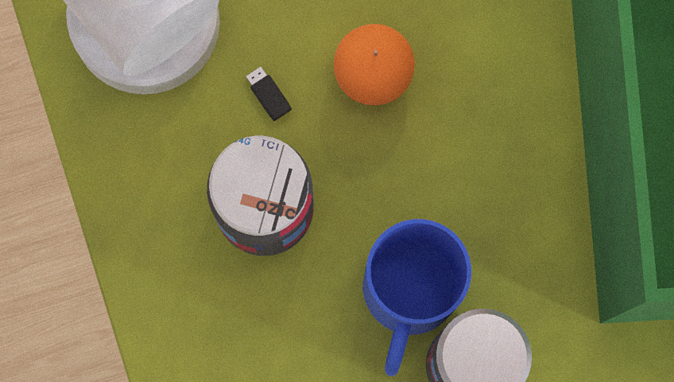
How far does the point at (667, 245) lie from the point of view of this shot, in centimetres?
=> 117.1cm
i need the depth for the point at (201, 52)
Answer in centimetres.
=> 116.5cm
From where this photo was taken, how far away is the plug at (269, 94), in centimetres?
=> 118.5cm
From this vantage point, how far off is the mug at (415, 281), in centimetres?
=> 116.4cm
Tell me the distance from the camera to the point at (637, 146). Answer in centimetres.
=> 101.4cm
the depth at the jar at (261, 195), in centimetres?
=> 106.7cm
